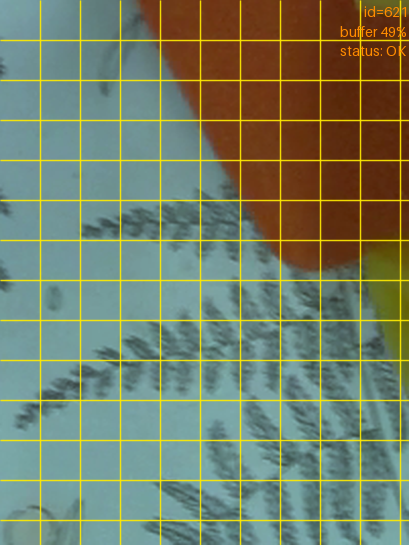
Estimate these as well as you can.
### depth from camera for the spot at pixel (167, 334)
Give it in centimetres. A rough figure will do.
about 11 cm

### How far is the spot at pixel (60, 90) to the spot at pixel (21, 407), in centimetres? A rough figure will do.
about 4 cm

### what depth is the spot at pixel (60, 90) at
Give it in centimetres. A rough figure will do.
about 10 cm

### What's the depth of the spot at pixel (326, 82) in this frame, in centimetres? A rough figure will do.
about 10 cm

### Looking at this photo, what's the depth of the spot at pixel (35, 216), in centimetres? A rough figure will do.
about 11 cm

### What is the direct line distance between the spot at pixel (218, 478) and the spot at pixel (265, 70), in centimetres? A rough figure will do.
about 6 cm

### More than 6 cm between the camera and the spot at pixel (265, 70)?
yes

